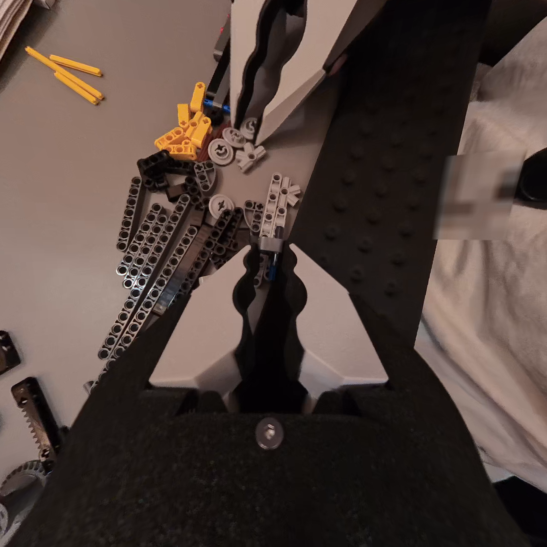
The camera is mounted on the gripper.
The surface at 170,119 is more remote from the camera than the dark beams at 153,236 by 1.0 inches.
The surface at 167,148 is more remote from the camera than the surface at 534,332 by 1.7 inches.
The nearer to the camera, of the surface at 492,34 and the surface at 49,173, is the surface at 49,173.
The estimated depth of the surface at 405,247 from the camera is 6.1 inches.
